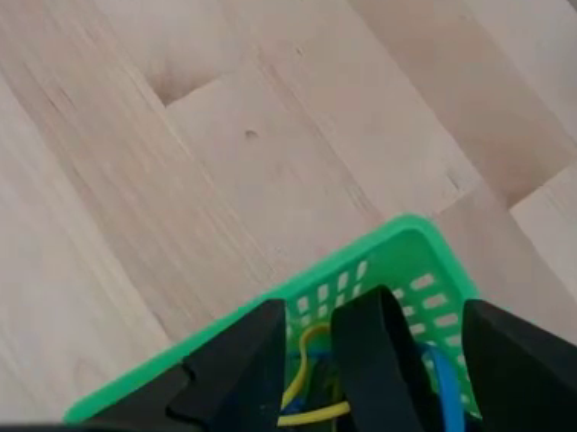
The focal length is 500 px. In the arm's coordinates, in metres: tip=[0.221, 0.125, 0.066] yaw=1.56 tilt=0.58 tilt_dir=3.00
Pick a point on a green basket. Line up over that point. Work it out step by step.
Green basket: pixel (351, 270)
Spot straight below the gripper: (354, 329)
Gap right in the picture ~ -0.002 m
Gap up in the picture ~ 0.016 m
Picture right, in the arm's axes = (cos(yaw), sin(yaw)) = (cos(1.56), sin(1.56)) = (0.011, 1.000)
Picture up, in the arm's axes = (-sin(yaw), cos(yaw)) = (-1.000, 0.011)
Move = gap right * picture right + gap up * picture up = -0.002 * (0.011, 1.000) + 0.016 * (-1.000, 0.011) = (-0.016, -0.002) m
New position = tip + move = (0.221, 0.125) + (-0.016, -0.002) = (0.205, 0.123) m
Length of the move = sqrt((-0.016)**2 + (-0.002)**2) = 0.016 m
Lined up before moving (within 0.02 m)? 0.016 < 0.02, so yes
